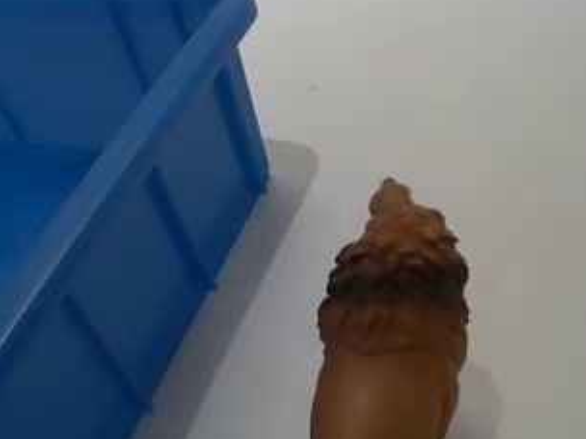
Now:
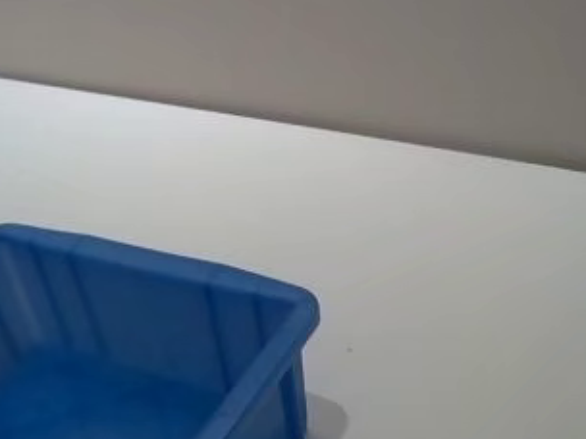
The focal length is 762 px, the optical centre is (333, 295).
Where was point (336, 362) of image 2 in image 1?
[300, 104]
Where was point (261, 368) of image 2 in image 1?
[182, 67]
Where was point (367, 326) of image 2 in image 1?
[329, 59]
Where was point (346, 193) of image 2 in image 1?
out of view
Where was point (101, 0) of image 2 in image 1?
out of view
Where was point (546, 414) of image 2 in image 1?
[558, 115]
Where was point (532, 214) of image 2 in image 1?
out of view
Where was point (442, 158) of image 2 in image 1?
out of view
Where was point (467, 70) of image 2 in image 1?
out of view
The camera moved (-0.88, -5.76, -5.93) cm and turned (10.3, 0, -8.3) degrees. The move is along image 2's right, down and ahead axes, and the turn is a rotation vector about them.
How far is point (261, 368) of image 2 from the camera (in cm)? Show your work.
In image 1: (182, 67)
Lens distortion: small
With the camera's turn undone = (182, 67) rotated by (-10.3, 0, 8.3) degrees = (211, 191)
Disparity in y = 191 − 368 = -177 px
Pixels from centre = 191 − 295 = -104 px
Depth = (focal length × move down − pixels from centre × move ahead) / disparity = (762 × (-5.76) − (-104) × (-5.93)) / (-177) = (-4389.12 − 616.72) / (-177) = -5005.84 / (-177) = 28.3 cm
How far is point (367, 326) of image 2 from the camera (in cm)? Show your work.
In image 1: (329, 59)
Lens distortion: small
With the camera's turn undone = (329, 59) rotated by (-10.3, 0, 8.3) degrees = (352, 204)
Disparity in y = 204 − 326 = -122 px
Pixels from centre = 204 − 295 = -91 px
Depth = (focal length × move down − pixels from centre × move ahead) / disparity = (762 × (-5.76) − (-91) × (-5.93)) / (-122) = (-4389.12 − 539.63) / (-122) = -4928.75 / (-122) = 40.4 cm
